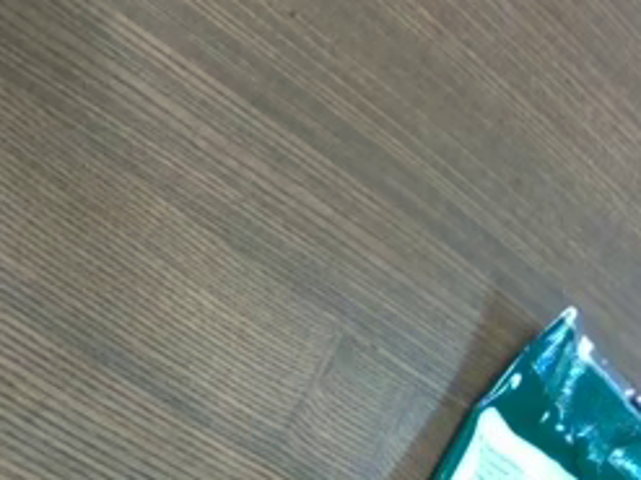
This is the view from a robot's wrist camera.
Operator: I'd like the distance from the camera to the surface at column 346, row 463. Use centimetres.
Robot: 28.5 cm, roughly.
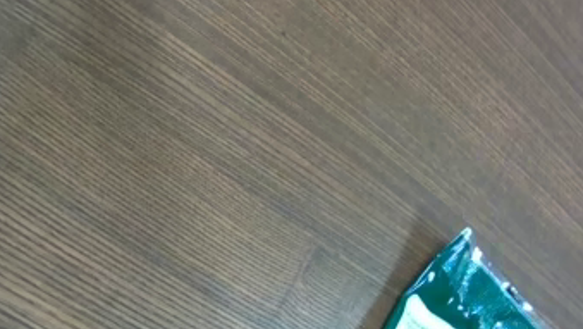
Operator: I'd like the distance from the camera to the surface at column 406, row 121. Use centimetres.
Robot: 31.6 cm, roughly.
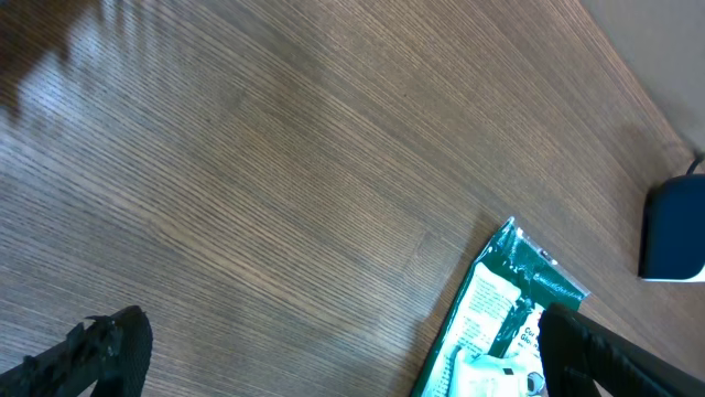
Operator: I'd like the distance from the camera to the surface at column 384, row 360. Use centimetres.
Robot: 26.6 cm, roughly.
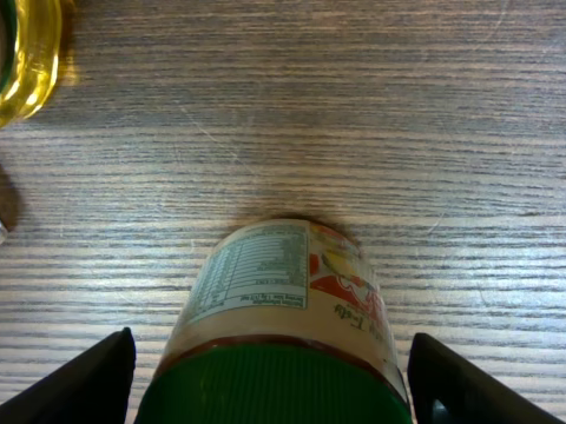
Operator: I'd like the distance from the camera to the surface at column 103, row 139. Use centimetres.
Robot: 12.8 cm, roughly.
